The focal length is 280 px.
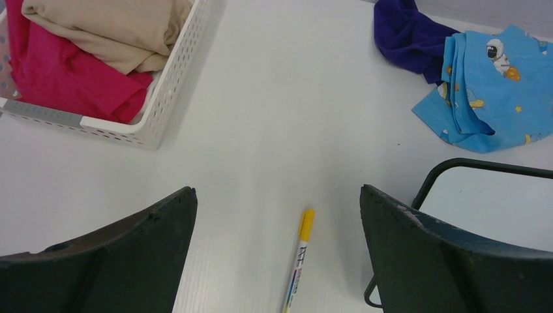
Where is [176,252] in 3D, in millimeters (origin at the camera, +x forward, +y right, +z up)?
(118, -44, -40)

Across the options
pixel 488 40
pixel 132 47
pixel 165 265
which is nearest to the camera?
pixel 165 265

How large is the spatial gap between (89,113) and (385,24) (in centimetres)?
49.9

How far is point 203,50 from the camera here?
1.497 feet

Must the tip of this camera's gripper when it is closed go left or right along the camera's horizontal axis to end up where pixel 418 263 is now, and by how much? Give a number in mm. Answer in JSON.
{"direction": "right", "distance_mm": 44}

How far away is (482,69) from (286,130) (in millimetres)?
348

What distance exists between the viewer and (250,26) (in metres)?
0.49

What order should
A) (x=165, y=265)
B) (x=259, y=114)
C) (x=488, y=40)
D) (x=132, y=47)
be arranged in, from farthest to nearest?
1. (x=488, y=40)
2. (x=259, y=114)
3. (x=132, y=47)
4. (x=165, y=265)

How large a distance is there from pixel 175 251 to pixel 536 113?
0.59 metres

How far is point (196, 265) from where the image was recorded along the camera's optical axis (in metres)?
0.34

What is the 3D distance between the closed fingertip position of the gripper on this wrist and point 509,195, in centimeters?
20.4

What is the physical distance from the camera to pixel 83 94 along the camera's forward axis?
1.082 feet

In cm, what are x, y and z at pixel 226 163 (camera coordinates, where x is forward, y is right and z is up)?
(39.0, -7.5, -0.9)

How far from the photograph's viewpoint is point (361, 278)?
0.36m

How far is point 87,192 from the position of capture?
0.35 m

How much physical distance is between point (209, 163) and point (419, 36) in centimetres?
41.6

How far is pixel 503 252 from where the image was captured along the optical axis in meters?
0.07

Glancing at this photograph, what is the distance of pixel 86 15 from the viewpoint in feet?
1.04

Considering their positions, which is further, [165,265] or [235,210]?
[235,210]

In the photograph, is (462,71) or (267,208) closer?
(267,208)

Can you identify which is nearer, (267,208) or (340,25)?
(267,208)

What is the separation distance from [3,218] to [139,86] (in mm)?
222

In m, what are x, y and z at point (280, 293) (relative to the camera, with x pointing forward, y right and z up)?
(0.338, -0.001, -0.164)

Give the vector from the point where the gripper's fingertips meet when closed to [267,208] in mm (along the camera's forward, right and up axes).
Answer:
(225, -16, -49)

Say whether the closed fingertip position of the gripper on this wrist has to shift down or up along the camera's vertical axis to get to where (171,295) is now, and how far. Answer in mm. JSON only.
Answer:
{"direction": "down", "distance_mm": 38}

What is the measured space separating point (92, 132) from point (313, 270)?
331mm

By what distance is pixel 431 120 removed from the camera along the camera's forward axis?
457mm
